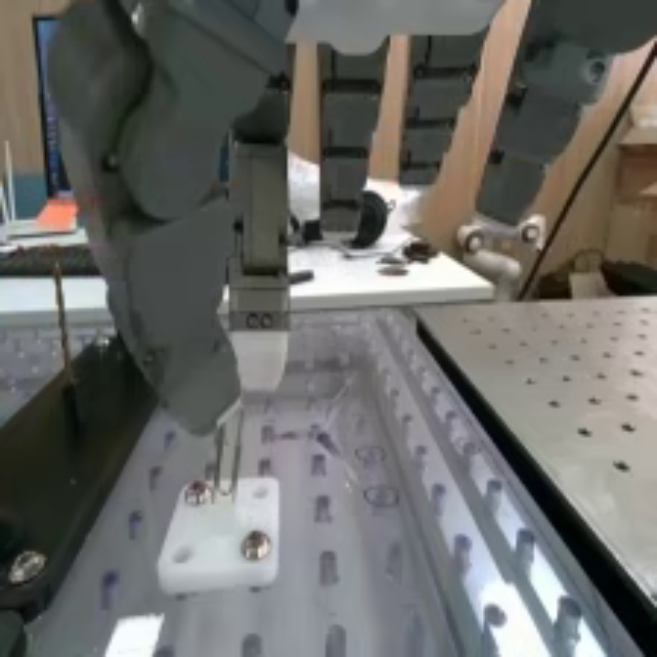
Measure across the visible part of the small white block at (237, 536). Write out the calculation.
Physical size ≈ 3.9 cm
Edges: (168, 536), (277, 536)
Size in the image = 277 - 168 = 109 px
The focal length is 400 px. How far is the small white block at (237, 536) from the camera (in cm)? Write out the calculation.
Depth = focal length * physical size / size in the image = 400 * 3.9 / 109 = 14.3 cm
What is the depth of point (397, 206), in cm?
105.9
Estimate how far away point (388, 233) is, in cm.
105.0
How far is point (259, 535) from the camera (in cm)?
14.2
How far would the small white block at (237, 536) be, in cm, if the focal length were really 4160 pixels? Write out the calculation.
Depth = focal length * physical size / size in the image = 4160 * 3.9 / 109 = 148.8 cm
